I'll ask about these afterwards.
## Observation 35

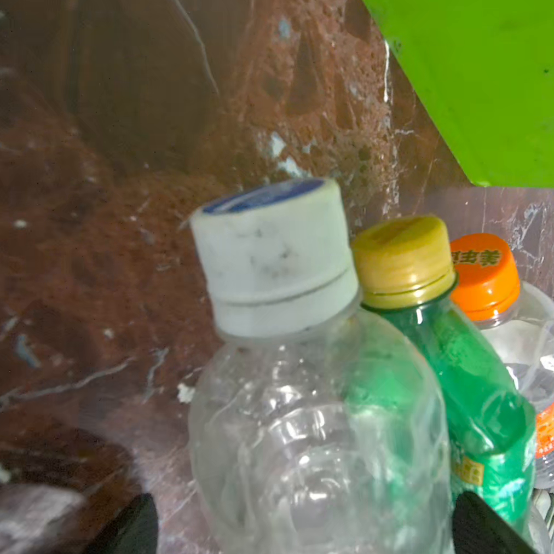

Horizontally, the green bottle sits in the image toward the right.
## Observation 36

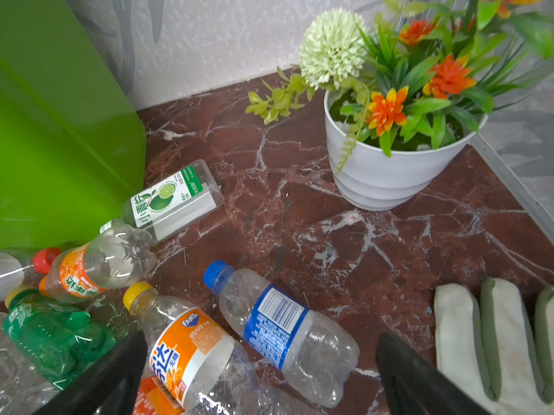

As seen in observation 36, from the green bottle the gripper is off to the right.
